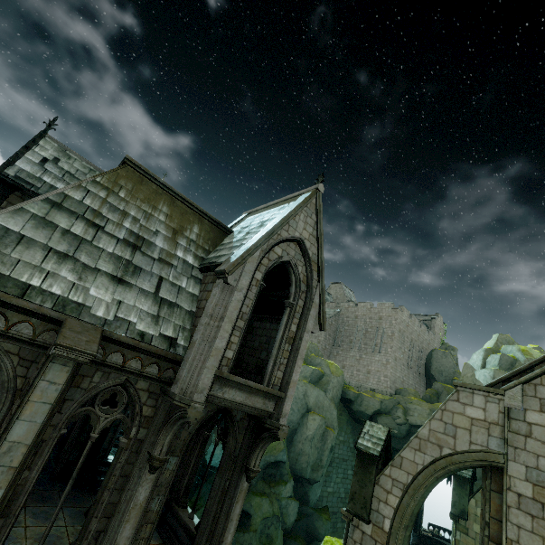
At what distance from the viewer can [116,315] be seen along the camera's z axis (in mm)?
8176

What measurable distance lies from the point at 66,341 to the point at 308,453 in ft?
86.8

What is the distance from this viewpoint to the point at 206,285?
35.3 feet

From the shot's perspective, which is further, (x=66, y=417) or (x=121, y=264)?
(x=121, y=264)

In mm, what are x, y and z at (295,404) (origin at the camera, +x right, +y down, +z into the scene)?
(2329, 13353, 29533)

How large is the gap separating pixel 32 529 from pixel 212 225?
1214 centimetres

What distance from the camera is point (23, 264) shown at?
703 cm

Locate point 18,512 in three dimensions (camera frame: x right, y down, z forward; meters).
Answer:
(-5.90, 5.55, 6.69)

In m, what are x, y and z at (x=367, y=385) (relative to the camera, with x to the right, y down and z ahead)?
(12.09, 14.45, 37.44)

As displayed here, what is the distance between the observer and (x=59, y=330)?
7072 mm

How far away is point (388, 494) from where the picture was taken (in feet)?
37.1

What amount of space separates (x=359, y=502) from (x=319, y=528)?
20320 millimetres

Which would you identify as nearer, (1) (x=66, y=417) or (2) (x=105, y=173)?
(1) (x=66, y=417)

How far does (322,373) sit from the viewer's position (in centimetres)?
3155

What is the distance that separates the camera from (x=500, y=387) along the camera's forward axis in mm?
10740

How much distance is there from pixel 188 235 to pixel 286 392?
722 cm

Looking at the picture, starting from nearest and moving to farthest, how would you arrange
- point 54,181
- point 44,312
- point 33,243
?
point 44,312 → point 33,243 → point 54,181

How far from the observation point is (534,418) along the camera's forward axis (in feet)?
31.7

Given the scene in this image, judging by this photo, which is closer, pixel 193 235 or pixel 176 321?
pixel 176 321

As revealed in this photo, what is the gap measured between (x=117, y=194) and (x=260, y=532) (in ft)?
85.2

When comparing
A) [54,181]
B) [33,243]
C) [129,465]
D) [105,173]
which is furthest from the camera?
[54,181]

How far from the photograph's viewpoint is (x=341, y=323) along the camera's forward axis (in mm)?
46014

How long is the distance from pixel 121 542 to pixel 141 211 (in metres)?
9.80
